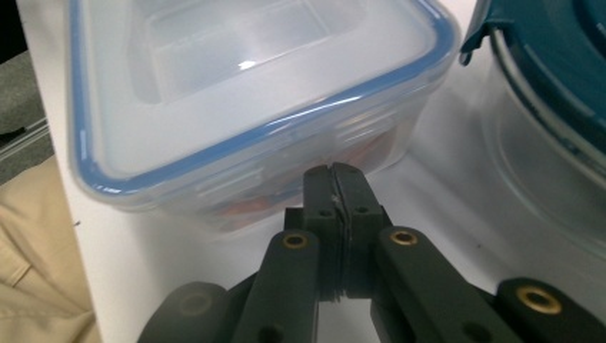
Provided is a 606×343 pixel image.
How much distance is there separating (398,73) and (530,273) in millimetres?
95

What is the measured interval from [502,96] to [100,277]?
213 mm

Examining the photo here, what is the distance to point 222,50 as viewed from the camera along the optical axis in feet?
0.607

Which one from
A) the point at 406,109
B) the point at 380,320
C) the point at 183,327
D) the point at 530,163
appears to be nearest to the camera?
the point at 183,327

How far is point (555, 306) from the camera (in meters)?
0.053

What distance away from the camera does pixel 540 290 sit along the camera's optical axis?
56 millimetres

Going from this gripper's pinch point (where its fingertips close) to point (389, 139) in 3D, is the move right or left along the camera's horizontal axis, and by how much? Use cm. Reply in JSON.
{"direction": "right", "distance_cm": 2.2}

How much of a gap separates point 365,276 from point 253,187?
0.140 feet

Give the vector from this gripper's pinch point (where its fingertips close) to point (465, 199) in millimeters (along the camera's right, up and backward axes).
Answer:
(61, -6, -21)

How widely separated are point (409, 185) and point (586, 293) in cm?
7.2

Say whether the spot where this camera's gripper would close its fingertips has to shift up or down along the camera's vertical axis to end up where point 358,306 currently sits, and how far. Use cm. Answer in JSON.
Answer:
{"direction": "down", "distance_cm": 4.6}

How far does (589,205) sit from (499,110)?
0.054m

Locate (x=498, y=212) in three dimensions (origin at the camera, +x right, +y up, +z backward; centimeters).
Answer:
(8.1, -1.7, -12.9)

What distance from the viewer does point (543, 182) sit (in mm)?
128

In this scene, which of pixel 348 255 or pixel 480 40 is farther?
pixel 480 40

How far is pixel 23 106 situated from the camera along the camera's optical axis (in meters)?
1.328

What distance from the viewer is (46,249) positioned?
0.269 meters

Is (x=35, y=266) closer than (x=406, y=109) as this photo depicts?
No

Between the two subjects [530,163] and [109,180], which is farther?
[530,163]

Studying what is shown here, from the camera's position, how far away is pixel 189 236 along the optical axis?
14.6cm

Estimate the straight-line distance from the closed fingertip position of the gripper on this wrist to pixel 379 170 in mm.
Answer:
42

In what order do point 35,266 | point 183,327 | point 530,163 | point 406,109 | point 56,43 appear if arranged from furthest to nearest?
1. point 35,266
2. point 56,43
3. point 530,163
4. point 406,109
5. point 183,327

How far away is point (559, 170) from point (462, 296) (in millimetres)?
113

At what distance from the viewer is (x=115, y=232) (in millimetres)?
154

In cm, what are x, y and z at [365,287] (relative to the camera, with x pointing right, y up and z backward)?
(1.6, -2.9, -7.7)

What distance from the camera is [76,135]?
3.47 inches

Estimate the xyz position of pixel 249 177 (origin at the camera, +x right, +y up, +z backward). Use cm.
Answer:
(-1.6, -0.2, -9.2)
